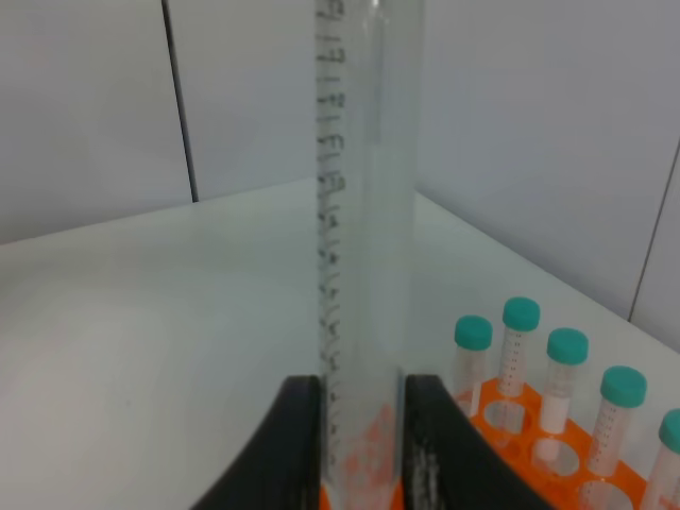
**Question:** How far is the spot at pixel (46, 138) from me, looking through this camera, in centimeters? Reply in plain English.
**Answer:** The distance from the camera to the spot at pixel (46, 138) is 67.7 centimeters.

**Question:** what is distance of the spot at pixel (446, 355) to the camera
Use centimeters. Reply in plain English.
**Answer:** The spot at pixel (446, 355) lies at roughly 54.7 centimeters from the camera.

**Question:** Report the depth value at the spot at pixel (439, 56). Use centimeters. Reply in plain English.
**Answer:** The distance from the camera to the spot at pixel (439, 56) is 77.0 centimeters.

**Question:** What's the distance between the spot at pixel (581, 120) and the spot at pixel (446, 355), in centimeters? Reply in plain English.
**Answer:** The spot at pixel (446, 355) lies at a distance from the spot at pixel (581, 120) of about 25.4 centimeters.

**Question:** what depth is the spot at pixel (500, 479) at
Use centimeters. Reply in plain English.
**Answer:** The spot at pixel (500, 479) has a depth from the camera of 8.3 centimeters.

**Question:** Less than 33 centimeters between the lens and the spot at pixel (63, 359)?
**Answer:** No.

